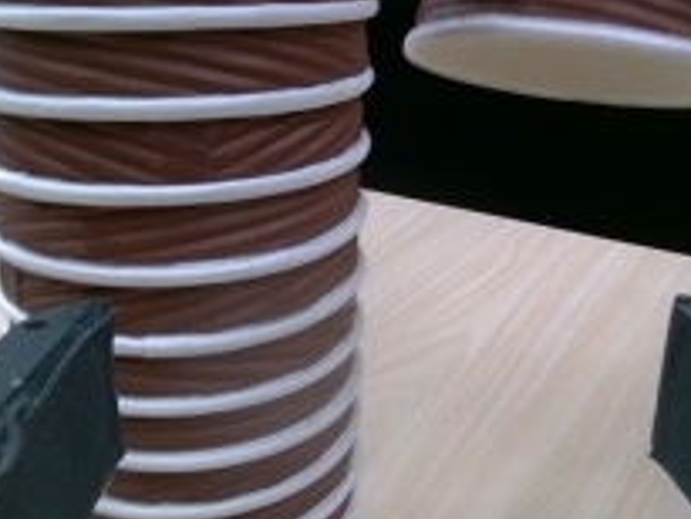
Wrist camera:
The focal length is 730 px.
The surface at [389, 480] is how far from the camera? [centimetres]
About 27.8 cm.
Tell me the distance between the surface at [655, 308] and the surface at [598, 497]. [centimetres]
That's roughly 18.3 cm.
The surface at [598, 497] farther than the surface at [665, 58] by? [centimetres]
Roughly 11.5 cm farther from the camera.
